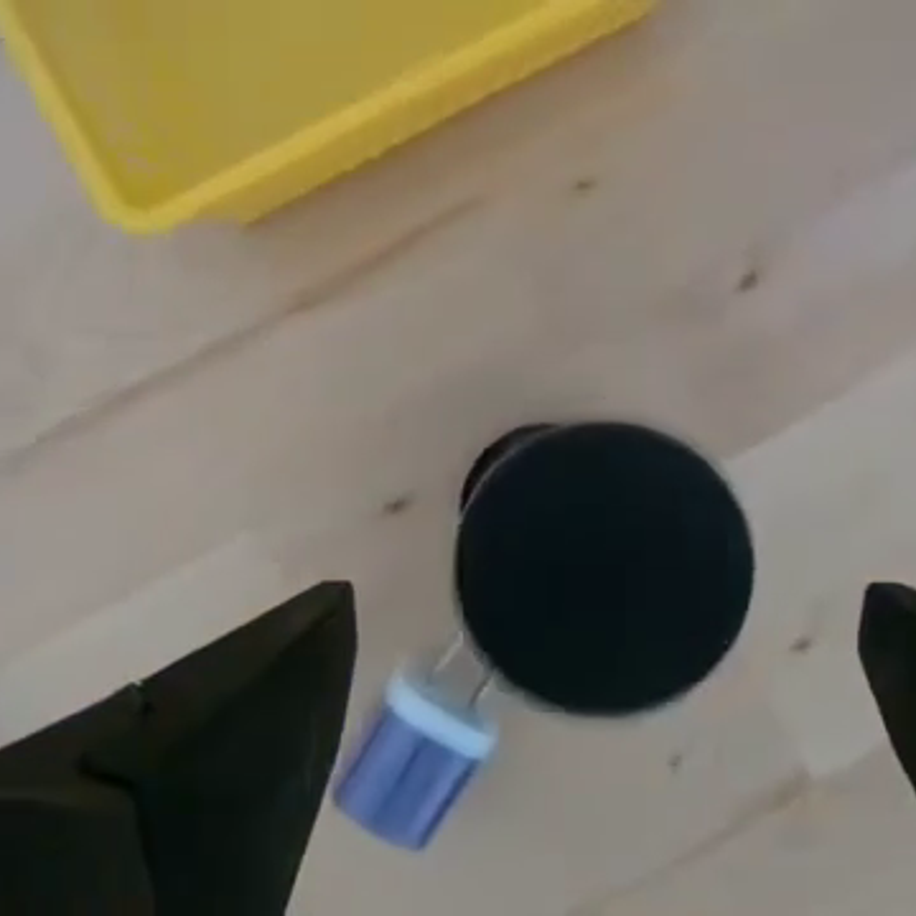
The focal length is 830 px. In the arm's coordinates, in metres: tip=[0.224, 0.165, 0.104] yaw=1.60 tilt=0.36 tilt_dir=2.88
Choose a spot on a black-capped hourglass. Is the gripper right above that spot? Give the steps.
Black-capped hourglass: at (599, 566)
Where the gripper would land: (596, 601)
Gap right in the image ≈ 0.001 m
Gap up in the image ≈ 0.005 m
Image right, in the arm's axes = (cos(yaw), sin(yaw)) = (cos(1.60), sin(1.60)) = (-0.029, 1.000)
Image up, in the arm's axes = (-sin(yaw), cos(yaw)) = (-1.000, -0.029)
Move = gap right × image right + gap up × image up = 0.001 × (-0.029, 1.000) + 0.005 × (-1.000, -0.029) = (-0.005, 0.001) m
New position = tip + move = (0.224, 0.165) + (-0.005, 0.001) = (0.219, 0.166) m
Length of the move = √((-0.005)² + 0.001²) = 0.005 m
Lined up (within 0.02 m)? 0.005 < 0.02, so yes
